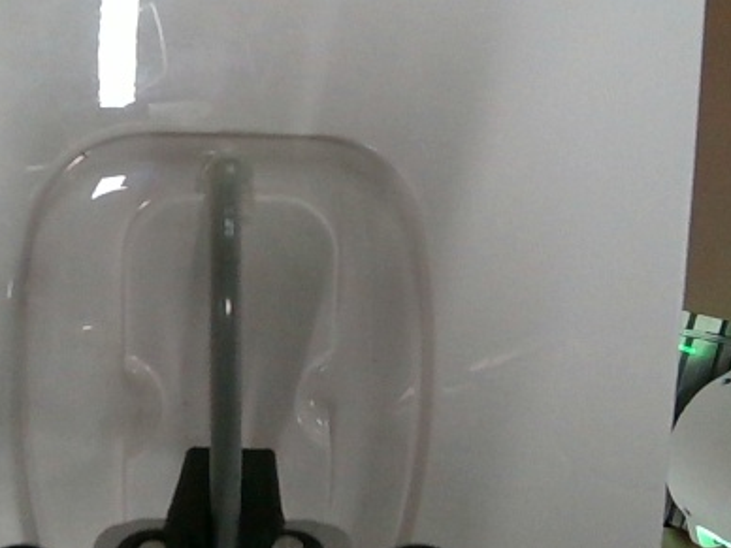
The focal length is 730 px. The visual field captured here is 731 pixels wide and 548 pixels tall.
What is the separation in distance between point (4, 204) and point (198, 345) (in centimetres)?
6.0

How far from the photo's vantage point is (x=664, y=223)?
0.217 metres

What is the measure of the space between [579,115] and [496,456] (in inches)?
3.87

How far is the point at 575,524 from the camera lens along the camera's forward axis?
22.7 centimetres

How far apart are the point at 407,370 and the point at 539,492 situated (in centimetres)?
5.4

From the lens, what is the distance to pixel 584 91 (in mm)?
206

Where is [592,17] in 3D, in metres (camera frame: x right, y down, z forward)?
(0.061, -0.070, 0.202)

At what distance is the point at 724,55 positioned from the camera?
634mm

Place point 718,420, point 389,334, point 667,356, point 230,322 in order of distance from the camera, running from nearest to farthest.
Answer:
1. point 230,322
2. point 389,334
3. point 667,356
4. point 718,420

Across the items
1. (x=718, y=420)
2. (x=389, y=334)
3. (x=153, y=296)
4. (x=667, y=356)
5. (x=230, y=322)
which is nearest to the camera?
(x=230, y=322)

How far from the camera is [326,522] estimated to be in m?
0.208

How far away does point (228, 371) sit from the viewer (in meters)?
0.155

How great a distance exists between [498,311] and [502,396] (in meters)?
0.024

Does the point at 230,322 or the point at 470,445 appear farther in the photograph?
the point at 470,445

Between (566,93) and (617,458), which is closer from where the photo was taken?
(566,93)

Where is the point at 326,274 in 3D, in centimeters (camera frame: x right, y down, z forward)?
(-1.1, 0.0, 19.6)

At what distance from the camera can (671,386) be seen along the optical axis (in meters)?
0.227

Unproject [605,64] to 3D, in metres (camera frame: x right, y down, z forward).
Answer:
(0.066, -0.058, 0.206)

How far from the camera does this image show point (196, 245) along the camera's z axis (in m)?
0.183

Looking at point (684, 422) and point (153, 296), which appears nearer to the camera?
point (153, 296)

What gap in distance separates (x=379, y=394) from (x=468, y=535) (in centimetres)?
4.8

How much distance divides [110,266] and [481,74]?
11.1 centimetres

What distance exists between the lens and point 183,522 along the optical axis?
12.8cm
